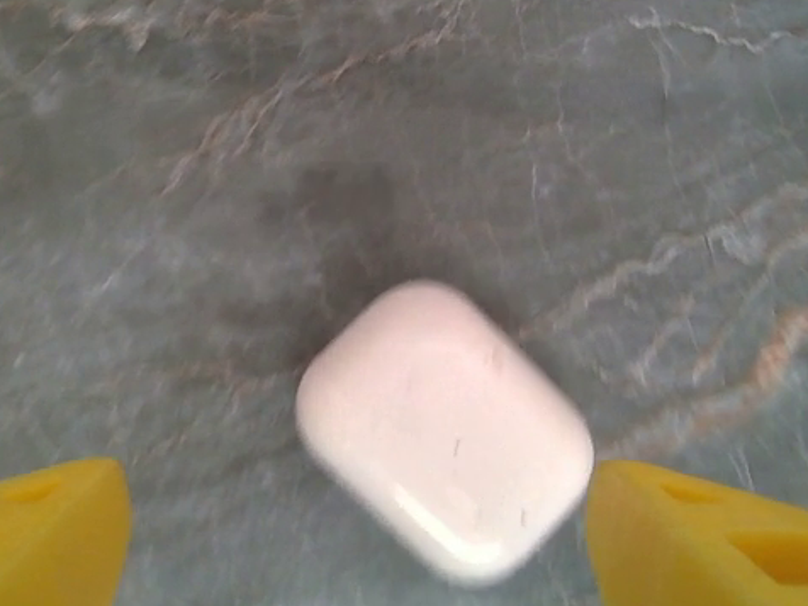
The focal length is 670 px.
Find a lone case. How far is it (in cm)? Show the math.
Position in the image: (445, 428)
Edges: (343, 330), (548, 535)
Apparent span = √((548 - 343)² + (535 - 330)²) = 290 px
Actual span ≈ 5.8 cm
Depth = focal length × actual span / apparent span = 670 × 5.8 / 290 = 13.4 cm
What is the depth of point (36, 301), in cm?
14.7
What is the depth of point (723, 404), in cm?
15.3
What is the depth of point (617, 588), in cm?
8.2
